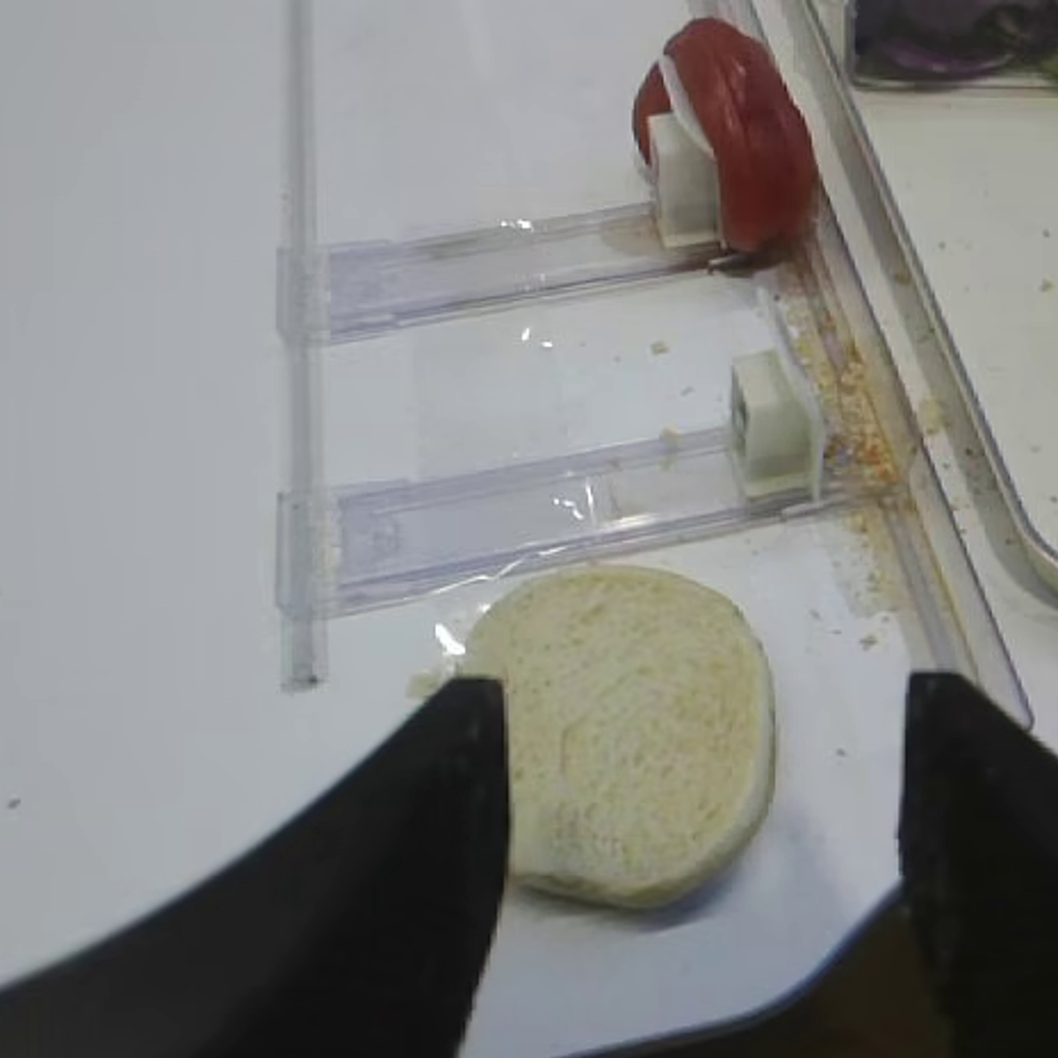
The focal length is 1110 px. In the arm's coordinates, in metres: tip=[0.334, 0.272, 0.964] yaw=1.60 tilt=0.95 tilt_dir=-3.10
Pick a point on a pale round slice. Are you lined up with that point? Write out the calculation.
Pale round slice: pixel (632, 671)
Where the gripper would land, going straight down: (716, 1005)
Offset right in the image ≈ -0.019 m
Offset up in the image ≈ 0.076 m
Image right, in the arm's axes = (cos(yaw), sin(yaw)) = (cos(1.60), sin(1.60)) = (-0.029, 1.000)
Image up, in the arm's axes = (-sin(yaw), cos(yaw)) = (-1.000, -0.029)
Move = offset right · image right + offset up · image up = -0.019 · (-0.029, 1.000) + 0.076 · (-1.000, -0.029) = (-0.075, -0.021) m
Target = tip + move = (0.334, 0.272) + (-0.075, -0.021) = (0.259, 0.251) m
Distance to move = √((-0.075)² + (-0.021)²) = 0.078 m
Lined up (within 0.02 m)? 0.078 ≥ 0.02, so no
